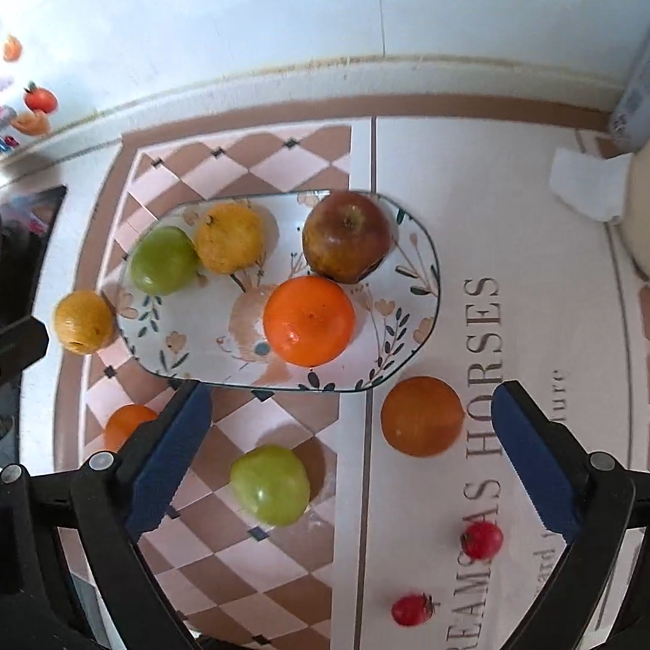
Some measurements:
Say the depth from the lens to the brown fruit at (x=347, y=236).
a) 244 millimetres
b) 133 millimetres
a
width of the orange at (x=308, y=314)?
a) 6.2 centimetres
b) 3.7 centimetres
a
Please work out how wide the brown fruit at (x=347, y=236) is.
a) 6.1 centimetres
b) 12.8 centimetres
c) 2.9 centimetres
a
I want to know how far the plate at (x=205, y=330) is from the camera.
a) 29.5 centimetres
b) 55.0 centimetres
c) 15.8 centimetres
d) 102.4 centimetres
a
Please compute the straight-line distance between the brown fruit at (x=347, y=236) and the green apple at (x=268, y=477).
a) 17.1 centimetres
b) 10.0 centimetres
a
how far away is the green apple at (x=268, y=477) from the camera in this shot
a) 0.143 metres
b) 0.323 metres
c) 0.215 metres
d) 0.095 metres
c
